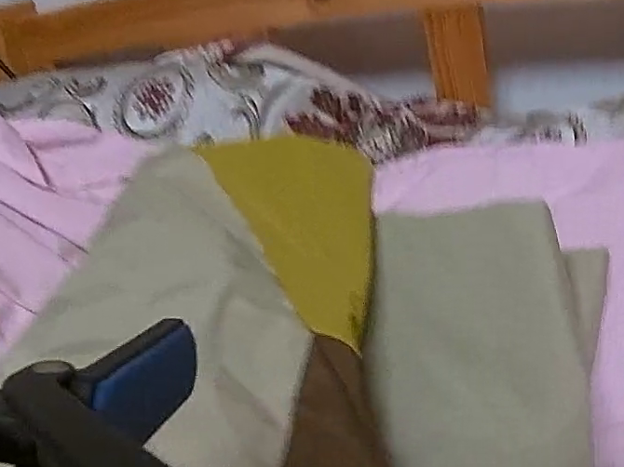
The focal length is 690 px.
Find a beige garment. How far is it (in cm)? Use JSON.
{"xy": [481, 336], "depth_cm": 27.5}
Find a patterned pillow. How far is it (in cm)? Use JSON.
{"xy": [269, 92], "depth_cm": 57.9}
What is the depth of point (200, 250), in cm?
30.0
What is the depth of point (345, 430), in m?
0.23
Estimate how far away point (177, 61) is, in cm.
59.2
